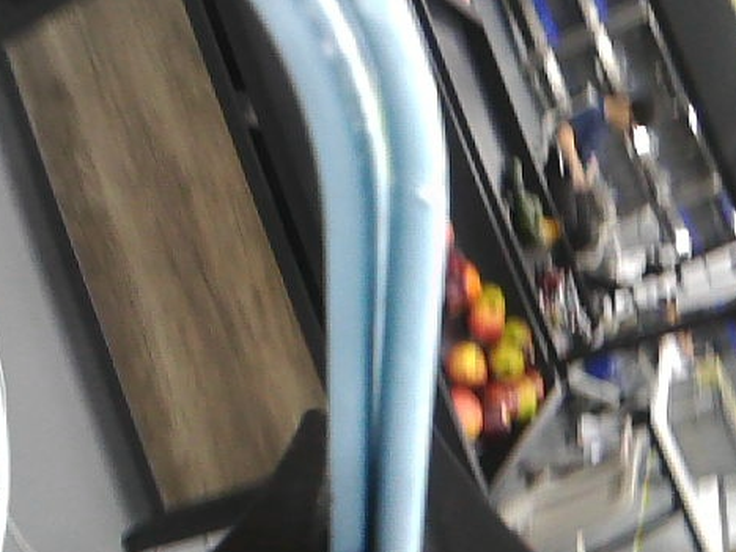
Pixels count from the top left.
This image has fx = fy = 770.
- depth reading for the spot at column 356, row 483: 0.09 m
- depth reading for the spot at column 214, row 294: 1.39 m
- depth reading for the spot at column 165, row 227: 1.42 m
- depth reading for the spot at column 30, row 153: 1.56 m
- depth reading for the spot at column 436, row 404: 1.17 m
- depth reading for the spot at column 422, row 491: 0.09 m
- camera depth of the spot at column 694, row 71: 1.99 m
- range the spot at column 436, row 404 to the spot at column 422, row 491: 1.10 m
